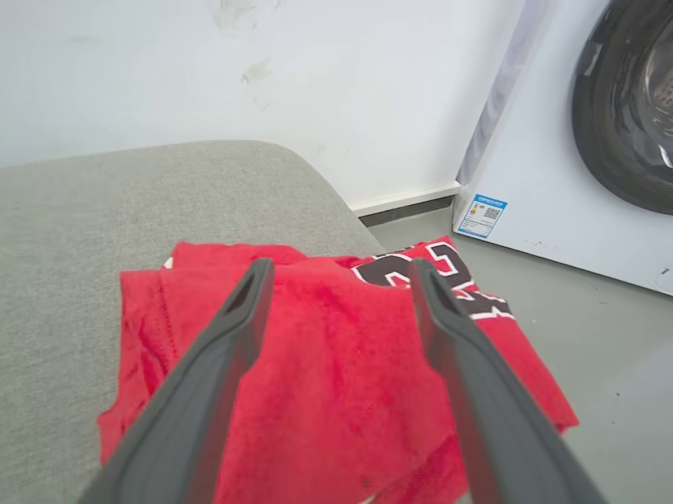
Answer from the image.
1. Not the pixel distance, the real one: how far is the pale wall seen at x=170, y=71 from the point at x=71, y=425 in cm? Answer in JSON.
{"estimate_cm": 43.4}
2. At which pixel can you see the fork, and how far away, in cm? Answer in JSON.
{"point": null, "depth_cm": null}
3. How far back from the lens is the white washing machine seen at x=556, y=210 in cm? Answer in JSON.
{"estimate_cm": 65.4}
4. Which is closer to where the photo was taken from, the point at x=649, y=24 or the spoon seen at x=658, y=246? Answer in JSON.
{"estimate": null}
